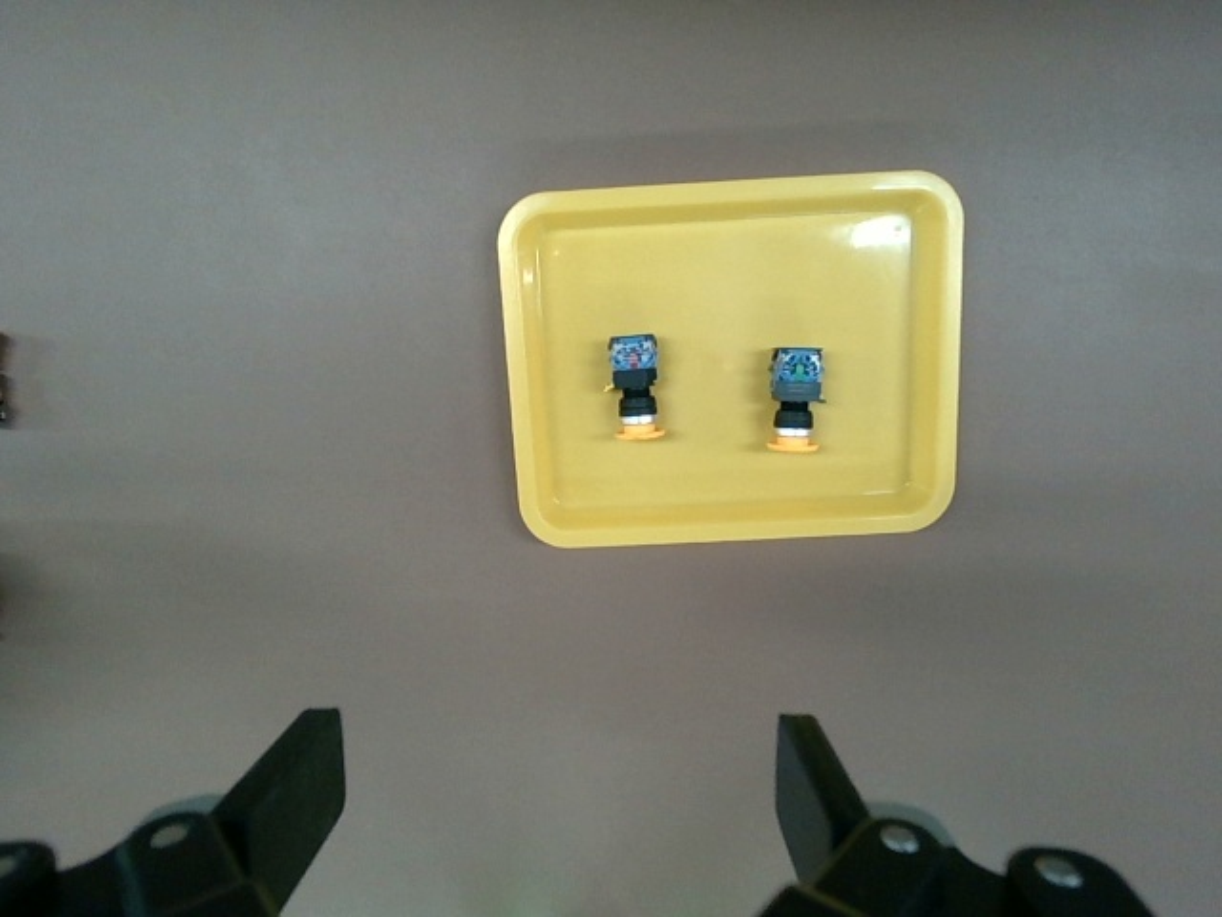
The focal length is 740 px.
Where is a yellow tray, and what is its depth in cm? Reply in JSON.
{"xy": [842, 266], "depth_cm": 55.6}
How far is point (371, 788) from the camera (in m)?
0.649
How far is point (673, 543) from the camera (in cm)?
58.4
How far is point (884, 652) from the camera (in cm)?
61.3
